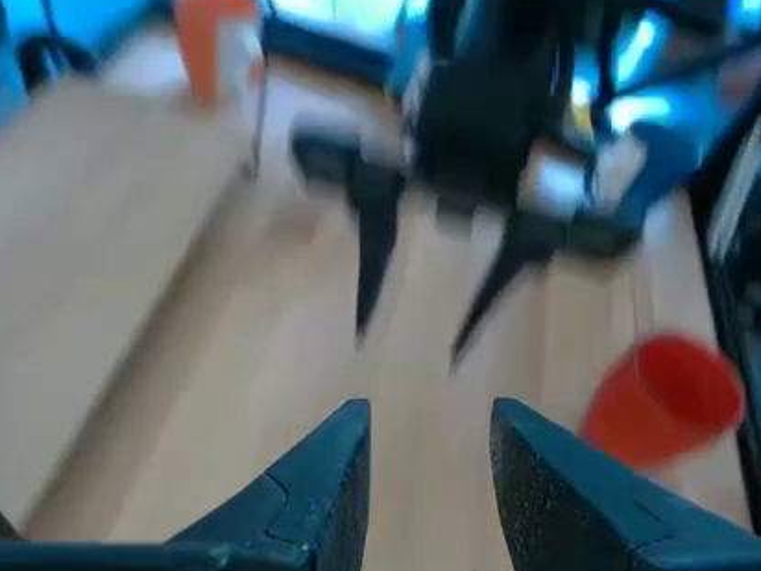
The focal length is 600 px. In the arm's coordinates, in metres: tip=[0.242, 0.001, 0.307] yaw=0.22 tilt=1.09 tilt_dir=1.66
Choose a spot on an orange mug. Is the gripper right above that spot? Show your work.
Orange mug: at (676, 368)
Where the gripper would land: below the image
Gap right in the image ≈ 0.284 m
Gap up in the image ≈ 0.216 m
Image right, in the arm's axes = (cos(yaw), sin(yaw)) = (cos(0.22), sin(0.22)) = (0.976, 0.218)
Image up, in the arm's axes = (-sin(yaw), cos(yaw)) = (-0.218, 0.976)
Move = gap right × image right + gap up × image up = 0.284 × (0.976, 0.218) + 0.216 × (-0.218, 0.976) = (0.230, 0.273) m
Goal = tip + move = (0.242, 0.001) + (0.230, 0.273) = (0.472, 0.274) m
Distance to move = √(0.230² + 0.273²) = 0.357 m
Lined up (within 0.02 m)? 0.357 ≥ 0.02, so no
